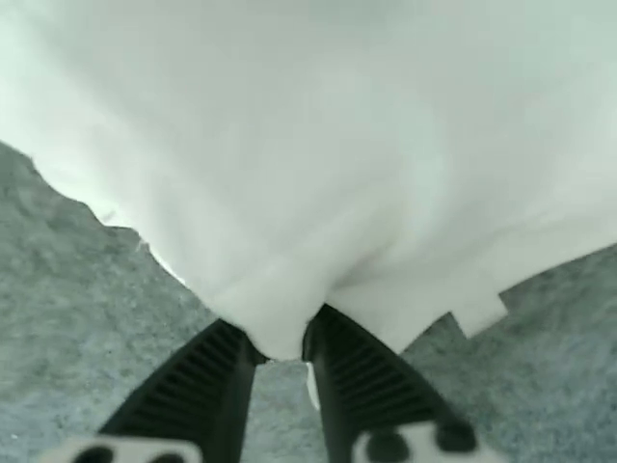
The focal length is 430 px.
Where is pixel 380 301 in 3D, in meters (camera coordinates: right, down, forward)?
(0.024, 0.023, 0.145)

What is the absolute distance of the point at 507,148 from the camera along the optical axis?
12.4cm

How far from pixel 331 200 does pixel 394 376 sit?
0.053m

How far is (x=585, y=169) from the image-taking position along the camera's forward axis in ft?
0.418

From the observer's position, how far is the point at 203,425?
0.084 meters

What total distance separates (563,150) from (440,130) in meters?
0.037

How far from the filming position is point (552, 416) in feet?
0.657

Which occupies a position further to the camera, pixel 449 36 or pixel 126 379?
pixel 126 379

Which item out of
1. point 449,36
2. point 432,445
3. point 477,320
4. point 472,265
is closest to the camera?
point 432,445

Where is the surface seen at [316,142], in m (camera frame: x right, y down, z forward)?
(0.003, -0.025, 0.120)

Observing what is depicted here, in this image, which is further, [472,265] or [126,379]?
[126,379]

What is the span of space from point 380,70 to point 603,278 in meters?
0.117

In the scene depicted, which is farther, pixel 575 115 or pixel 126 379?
pixel 126 379

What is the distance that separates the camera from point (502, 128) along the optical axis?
0.122m

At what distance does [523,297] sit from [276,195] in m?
0.104

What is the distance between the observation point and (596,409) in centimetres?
20.0

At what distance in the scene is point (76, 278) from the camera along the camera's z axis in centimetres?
14.8

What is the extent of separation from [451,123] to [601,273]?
90 millimetres

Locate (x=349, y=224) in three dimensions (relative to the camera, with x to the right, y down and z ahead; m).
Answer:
(0.013, -0.003, 0.128)

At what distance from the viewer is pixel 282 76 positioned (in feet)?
0.386

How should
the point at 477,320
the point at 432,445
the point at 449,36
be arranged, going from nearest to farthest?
the point at 432,445, the point at 449,36, the point at 477,320

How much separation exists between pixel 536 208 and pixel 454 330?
0.060m

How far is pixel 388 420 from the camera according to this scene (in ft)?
0.278
